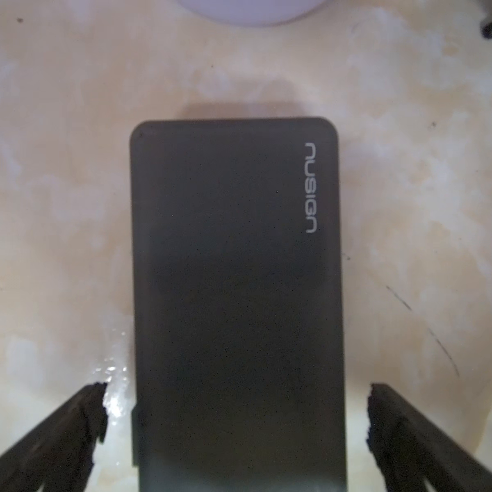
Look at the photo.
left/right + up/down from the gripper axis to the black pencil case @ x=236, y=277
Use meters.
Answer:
right: 0.001 meters / up: 0.038 meters
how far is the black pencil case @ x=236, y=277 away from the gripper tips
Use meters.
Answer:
0.040 meters
